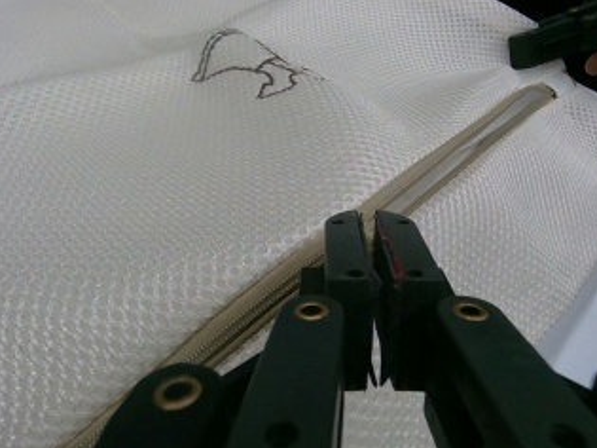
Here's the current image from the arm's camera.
Question: which is nearer, point (175, 23) or point (129, 80)
(A) point (129, 80)
(B) point (175, 23)
Answer: (A) point (129, 80)

Question: Find the distance between point (385, 283) and point (493, 346). Answer in cm.
Answer: 2.8 cm

Question: What's the depth to point (433, 236)?
(A) 27.9 cm
(B) 48.4 cm
(C) 16.0 cm
(D) 9.2 cm
Answer: (C) 16.0 cm

Question: Tell me the distance from the camera to point (35, 240).
(A) 16.9 cm
(B) 8.6 cm
(C) 33.4 cm
Answer: (A) 16.9 cm

Question: How far does the camera sit from point (385, 283)?
(A) 8.5 cm
(B) 17.1 cm
Answer: (A) 8.5 cm

Question: distance from camera to point (493, 346)?
(A) 5.9 cm
(B) 18.6 cm
(C) 10.5 cm
(D) 3.4 cm
Answer: (A) 5.9 cm

